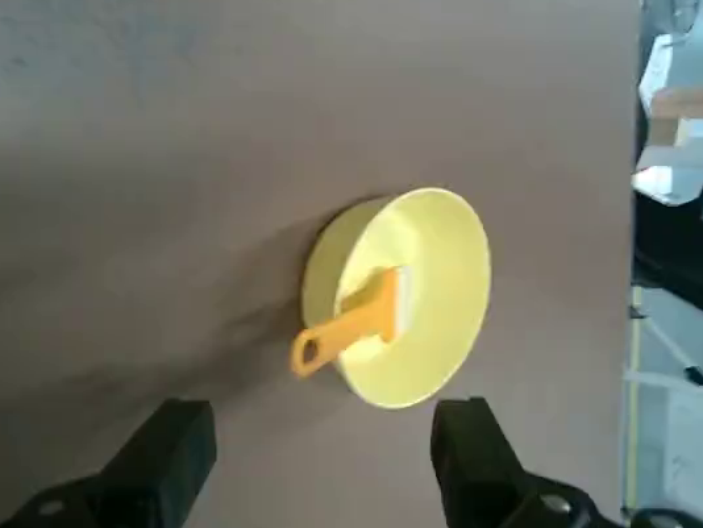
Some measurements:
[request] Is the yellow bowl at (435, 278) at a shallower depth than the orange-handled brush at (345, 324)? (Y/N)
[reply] N
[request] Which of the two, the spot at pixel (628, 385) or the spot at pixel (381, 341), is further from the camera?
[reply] I think the spot at pixel (628, 385).
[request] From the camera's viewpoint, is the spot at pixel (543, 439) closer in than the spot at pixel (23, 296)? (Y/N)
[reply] N
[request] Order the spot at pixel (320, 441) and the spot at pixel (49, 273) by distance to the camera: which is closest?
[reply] The spot at pixel (49, 273), I think.
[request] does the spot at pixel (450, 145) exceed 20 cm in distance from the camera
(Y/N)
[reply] Y
